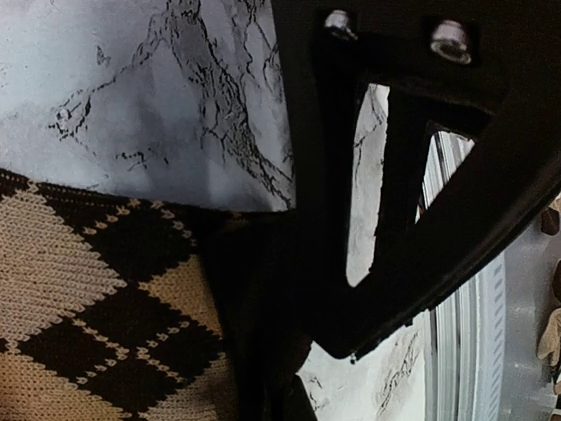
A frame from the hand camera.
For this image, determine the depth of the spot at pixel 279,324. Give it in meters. about 0.093m
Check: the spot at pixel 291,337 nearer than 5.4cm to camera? no
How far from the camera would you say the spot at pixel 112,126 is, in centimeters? about 7.9cm
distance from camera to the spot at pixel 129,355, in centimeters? about 7.3cm
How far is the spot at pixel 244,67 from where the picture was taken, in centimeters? about 10.3cm
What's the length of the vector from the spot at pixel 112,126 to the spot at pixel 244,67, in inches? about 1.8in
